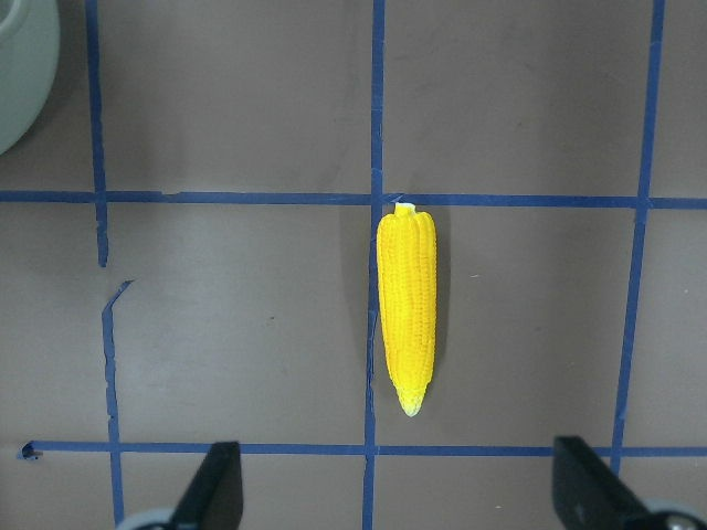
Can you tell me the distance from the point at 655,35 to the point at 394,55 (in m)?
0.223

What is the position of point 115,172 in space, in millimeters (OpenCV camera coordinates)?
(-215, -78, 448)

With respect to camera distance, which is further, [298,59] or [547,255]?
[547,255]

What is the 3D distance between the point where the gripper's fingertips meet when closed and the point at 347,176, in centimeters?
32.2

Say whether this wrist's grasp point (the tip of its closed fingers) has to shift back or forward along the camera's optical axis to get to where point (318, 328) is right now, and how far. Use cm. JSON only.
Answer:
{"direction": "forward", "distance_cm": 31.3}

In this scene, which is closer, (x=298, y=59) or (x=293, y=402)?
(x=298, y=59)

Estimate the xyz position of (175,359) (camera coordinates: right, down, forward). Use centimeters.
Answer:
(-17.2, 9.1, 47.6)

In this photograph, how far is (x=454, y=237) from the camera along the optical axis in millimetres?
460

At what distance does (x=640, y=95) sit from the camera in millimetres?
440

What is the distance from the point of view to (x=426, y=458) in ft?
1.616

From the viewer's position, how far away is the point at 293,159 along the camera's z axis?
448 mm

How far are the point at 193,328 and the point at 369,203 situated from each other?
7.80 inches

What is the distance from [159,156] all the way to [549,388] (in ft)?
1.360

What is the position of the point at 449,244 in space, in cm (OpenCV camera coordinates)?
(8.0, -1.5, 46.1)

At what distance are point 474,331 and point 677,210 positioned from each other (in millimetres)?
211

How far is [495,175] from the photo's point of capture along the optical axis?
1.480 ft

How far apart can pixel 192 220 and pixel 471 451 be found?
33.9 centimetres

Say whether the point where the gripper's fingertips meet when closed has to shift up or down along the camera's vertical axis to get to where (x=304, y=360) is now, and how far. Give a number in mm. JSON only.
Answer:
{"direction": "down", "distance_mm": 33}

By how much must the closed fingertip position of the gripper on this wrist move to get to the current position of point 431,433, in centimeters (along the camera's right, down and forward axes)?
(5.7, 10.5, 32.9)

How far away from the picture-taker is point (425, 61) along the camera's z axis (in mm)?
435

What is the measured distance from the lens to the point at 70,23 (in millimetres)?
428

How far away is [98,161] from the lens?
44.5 cm

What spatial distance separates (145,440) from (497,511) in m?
0.350

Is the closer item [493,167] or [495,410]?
[493,167]

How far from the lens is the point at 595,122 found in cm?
44.4
